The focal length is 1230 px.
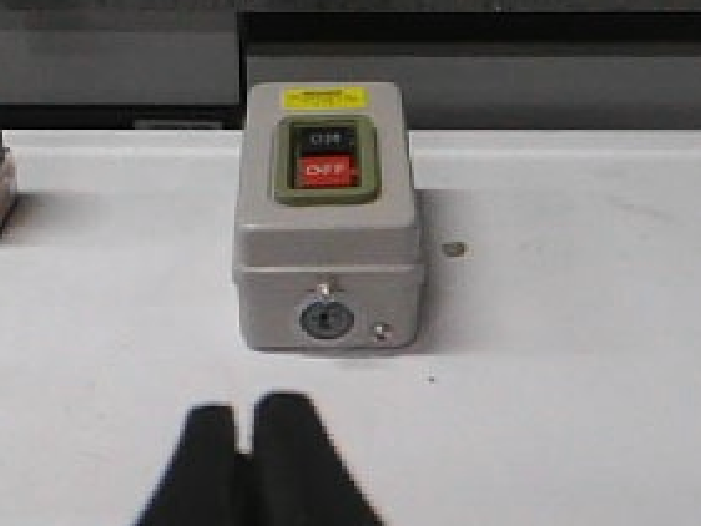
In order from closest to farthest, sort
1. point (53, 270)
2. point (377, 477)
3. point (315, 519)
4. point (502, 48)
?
point (315, 519)
point (377, 477)
point (53, 270)
point (502, 48)

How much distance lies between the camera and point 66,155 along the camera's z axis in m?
0.503

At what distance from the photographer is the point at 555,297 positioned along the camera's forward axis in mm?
424

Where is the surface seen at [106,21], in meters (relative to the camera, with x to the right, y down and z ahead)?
(-0.101, -0.100, 0.498)

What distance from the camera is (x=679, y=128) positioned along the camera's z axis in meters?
0.526

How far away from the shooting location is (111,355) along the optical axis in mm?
396

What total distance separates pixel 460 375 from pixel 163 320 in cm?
10.0

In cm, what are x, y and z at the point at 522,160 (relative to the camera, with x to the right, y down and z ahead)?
(6.9, -4.1, 50.1)

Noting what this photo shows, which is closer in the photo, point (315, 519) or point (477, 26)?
point (315, 519)

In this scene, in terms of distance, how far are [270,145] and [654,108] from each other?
0.192m

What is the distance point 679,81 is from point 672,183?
0.177 feet

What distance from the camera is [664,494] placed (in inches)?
13.77

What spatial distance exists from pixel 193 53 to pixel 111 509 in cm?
23.2

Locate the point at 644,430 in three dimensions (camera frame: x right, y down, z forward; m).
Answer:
(0.084, 0.048, 0.371)

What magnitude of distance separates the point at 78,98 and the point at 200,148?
6.2cm

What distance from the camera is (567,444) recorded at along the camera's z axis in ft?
1.197

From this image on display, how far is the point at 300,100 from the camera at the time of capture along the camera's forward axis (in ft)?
1.421

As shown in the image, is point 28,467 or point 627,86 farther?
point 627,86

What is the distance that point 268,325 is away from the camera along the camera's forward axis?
0.391m

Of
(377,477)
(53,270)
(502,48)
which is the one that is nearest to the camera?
(377,477)

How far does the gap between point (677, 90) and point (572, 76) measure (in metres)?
0.043

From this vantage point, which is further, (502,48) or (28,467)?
(502,48)

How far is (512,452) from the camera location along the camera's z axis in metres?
0.362
